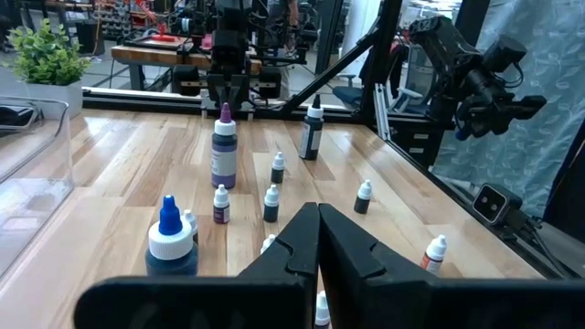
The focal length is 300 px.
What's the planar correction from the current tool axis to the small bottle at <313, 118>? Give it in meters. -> 0.021 to the right and 0.040 down
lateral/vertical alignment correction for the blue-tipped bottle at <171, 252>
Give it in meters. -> 0.090 to the left and 0.061 down
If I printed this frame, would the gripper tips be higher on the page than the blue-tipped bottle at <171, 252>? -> yes
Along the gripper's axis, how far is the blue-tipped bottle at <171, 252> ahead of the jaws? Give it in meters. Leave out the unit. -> 0.063
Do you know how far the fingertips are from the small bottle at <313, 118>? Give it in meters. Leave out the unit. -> 0.421
